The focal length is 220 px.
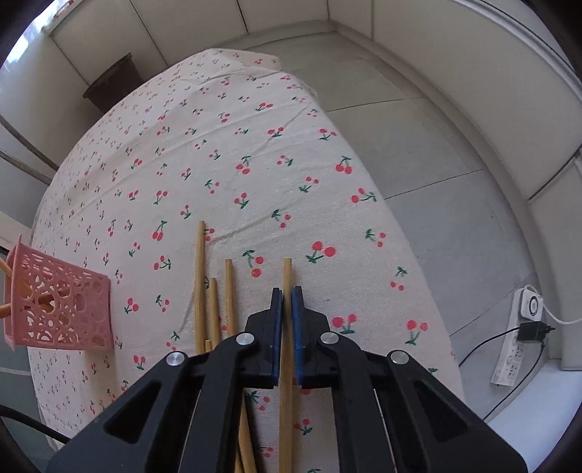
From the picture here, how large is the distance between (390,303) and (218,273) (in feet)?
0.353

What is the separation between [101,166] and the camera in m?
0.211

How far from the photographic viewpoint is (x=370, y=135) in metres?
0.475

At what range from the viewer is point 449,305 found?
0.324 meters

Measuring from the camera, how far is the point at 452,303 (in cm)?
32.4

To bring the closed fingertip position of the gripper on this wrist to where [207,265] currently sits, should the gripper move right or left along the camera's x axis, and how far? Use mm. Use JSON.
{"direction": "left", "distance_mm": 54}

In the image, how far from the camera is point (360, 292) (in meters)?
0.120

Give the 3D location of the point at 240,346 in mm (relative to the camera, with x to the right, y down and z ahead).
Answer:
(-17, 39, 76)

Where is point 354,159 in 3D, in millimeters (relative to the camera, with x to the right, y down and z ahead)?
(50, -61, 154)

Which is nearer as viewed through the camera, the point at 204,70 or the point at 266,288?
the point at 266,288

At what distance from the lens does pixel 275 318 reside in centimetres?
9.2

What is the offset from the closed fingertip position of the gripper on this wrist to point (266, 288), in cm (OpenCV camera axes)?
(-1.4, -0.8, 0.1)

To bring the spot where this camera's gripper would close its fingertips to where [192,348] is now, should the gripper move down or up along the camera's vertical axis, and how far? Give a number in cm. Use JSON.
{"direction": "down", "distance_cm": 3.4}

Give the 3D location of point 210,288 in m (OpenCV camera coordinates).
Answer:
(-0.049, 0.031, 0.135)

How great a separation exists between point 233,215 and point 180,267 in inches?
2.10

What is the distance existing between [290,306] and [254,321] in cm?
2.8

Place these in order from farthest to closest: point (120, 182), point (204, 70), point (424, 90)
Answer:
point (424, 90)
point (204, 70)
point (120, 182)

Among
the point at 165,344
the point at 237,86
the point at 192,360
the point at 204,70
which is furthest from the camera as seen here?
the point at 204,70

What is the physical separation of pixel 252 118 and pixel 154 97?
20.9cm

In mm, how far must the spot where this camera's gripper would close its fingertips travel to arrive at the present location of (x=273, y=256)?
29

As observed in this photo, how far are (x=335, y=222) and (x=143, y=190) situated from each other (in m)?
0.178

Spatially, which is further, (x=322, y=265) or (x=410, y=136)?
(x=410, y=136)

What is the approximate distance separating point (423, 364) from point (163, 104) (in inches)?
14.64

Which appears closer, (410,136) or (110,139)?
(110,139)

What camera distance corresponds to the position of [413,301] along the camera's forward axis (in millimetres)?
112

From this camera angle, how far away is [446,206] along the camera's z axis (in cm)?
38.6

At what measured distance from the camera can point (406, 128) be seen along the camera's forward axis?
0.468 metres
